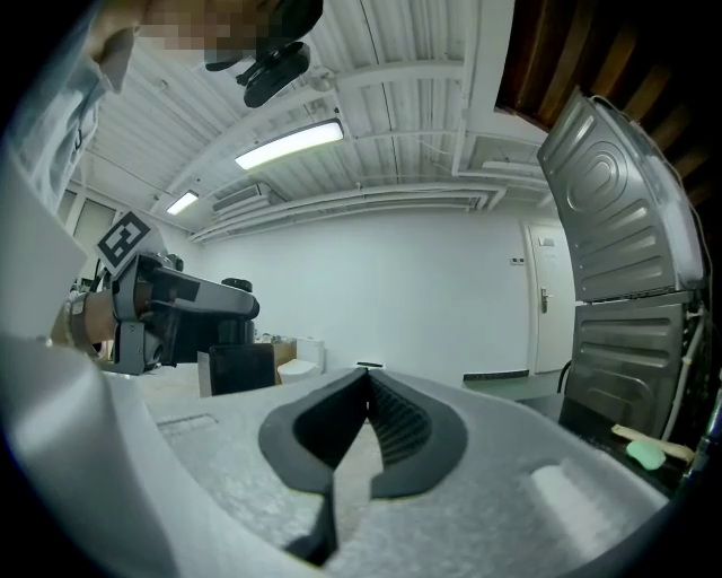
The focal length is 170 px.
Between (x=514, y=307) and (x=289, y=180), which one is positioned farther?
(x=289, y=180)

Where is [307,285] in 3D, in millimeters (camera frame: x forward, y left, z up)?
(2441, 857, -31)

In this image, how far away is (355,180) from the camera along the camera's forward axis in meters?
2.18

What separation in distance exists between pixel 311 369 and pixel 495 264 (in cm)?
266.2

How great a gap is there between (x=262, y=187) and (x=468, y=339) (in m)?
3.50

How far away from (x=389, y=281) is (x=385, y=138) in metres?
1.70

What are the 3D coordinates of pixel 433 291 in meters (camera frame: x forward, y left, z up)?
(2.043, -0.853, -0.111)

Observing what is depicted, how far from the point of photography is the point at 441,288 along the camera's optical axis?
2.03 metres

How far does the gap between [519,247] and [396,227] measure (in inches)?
69.18

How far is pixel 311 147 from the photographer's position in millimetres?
1355

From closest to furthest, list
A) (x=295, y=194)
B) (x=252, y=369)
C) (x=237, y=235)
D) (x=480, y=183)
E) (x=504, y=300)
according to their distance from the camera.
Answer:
(x=252, y=369) < (x=480, y=183) < (x=504, y=300) < (x=295, y=194) < (x=237, y=235)

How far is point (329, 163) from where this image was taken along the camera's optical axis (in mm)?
1874

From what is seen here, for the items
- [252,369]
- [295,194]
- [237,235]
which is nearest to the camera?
[252,369]

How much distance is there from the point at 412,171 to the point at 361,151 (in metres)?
0.71

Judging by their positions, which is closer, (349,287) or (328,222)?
(349,287)

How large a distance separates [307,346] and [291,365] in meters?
0.32

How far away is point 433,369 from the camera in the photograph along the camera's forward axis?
188.7 centimetres

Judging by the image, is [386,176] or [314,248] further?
[314,248]

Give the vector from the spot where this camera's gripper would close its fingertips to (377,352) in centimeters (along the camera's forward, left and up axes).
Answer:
(196.0, -15.8, -83.2)

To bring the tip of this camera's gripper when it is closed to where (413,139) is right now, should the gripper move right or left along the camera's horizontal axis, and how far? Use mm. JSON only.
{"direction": "right", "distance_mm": 532}

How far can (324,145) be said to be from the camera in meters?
1.40

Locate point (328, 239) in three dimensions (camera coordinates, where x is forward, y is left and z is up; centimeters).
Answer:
(248.4, 54.9, 64.7)

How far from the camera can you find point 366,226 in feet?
7.84

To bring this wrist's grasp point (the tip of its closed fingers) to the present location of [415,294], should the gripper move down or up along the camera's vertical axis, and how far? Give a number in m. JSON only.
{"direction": "down", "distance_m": 0.086}

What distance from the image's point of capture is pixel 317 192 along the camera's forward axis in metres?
2.42

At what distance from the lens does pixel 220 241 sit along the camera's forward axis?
10.578ft

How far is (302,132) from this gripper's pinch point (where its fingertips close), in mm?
1779
